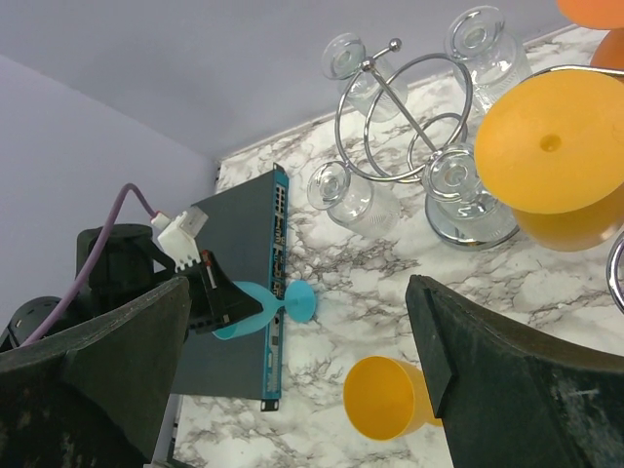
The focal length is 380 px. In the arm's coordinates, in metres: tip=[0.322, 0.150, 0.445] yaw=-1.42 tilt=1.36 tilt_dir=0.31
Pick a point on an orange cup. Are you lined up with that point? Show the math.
Orange cup: pixel (384, 394)
Going straight down, the gripper lands at: (528, 368)
Error right in the picture ≈ -0.134 m
Error up in the picture ≈ -0.026 m
Picture right, in the arm's axes = (cos(yaw), sin(yaw)) = (cos(-1.42), sin(-1.42)) = (0.150, -0.989)
Picture up, in the arm's axes = (-sin(yaw), cos(yaw)) = (0.989, 0.150)
Move = error right × picture right + error up × picture up = -0.134 × (0.150, -0.989) + (-0.026) × (0.989, 0.150) = (-0.046, 0.129) m
Goal = tip + move = (0.322, 0.150) + (-0.046, 0.129) = (0.276, 0.279) m
Length of the move = √((-0.046)² + 0.129²) = 0.137 m
Lined up (within 0.02 m)? 0.137 ≥ 0.02, so no
